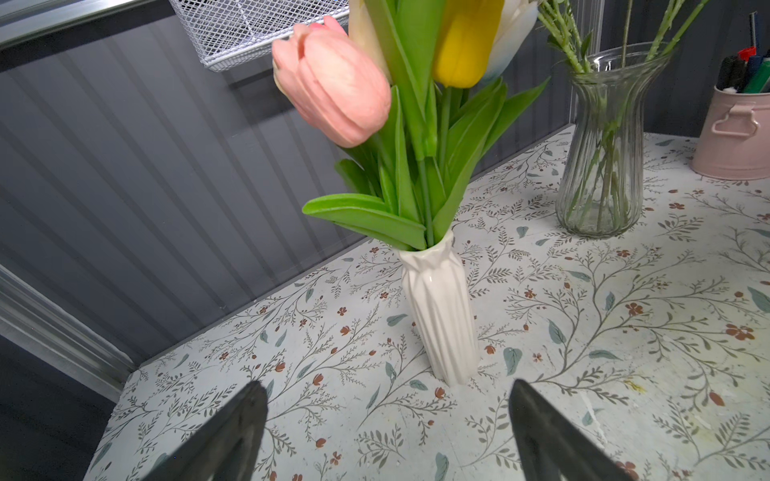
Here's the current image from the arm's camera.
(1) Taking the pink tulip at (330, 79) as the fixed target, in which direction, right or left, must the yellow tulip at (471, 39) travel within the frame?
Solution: Left
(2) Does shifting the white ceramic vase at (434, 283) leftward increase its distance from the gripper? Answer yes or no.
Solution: No
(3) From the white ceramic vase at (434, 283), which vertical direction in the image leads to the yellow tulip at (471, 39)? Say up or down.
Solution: Up
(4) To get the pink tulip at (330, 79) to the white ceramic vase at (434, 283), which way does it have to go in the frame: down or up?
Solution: Down
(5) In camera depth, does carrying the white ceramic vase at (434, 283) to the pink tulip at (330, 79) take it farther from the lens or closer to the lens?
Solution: Closer
